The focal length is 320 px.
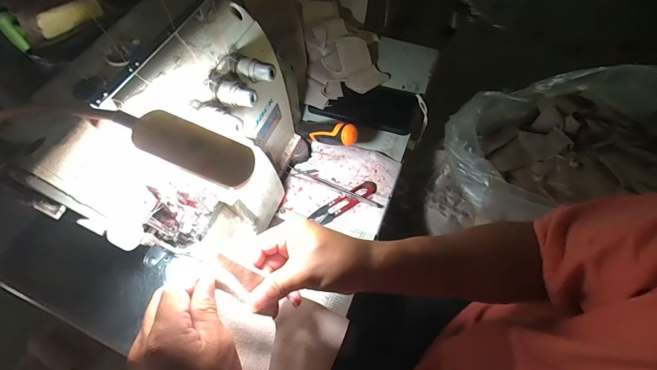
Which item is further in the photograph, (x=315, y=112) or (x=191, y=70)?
(x=315, y=112)

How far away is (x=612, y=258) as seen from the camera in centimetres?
22.4

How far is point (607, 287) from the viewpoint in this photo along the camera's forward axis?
0.222 metres

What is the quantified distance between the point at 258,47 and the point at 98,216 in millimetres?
215

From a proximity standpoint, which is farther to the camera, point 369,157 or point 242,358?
point 369,157

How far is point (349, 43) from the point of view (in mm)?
519

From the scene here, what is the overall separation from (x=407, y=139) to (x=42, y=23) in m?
0.425

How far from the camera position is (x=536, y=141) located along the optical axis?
0.497 metres

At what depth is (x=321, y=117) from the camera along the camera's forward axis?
0.507 m

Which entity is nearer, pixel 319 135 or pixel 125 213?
pixel 125 213

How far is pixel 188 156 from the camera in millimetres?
202

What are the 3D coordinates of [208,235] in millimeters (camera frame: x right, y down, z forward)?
(-123, 51, 325)

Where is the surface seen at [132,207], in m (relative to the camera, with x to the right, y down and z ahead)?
(-0.147, 0.017, 0.238)

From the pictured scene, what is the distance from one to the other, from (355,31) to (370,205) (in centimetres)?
32.6

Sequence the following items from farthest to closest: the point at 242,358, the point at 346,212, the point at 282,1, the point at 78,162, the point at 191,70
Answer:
the point at 282,1
the point at 346,212
the point at 191,70
the point at 242,358
the point at 78,162

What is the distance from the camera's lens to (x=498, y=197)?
39.7 cm

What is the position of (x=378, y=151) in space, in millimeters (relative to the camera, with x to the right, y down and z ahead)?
(75, -51, 478)

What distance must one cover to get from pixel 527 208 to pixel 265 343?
1.116 feet

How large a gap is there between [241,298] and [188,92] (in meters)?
0.175

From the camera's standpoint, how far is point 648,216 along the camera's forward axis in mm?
219

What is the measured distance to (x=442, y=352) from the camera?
0.392 m

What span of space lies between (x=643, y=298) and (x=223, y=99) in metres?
0.339

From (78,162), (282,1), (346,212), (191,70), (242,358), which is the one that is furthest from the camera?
(282,1)
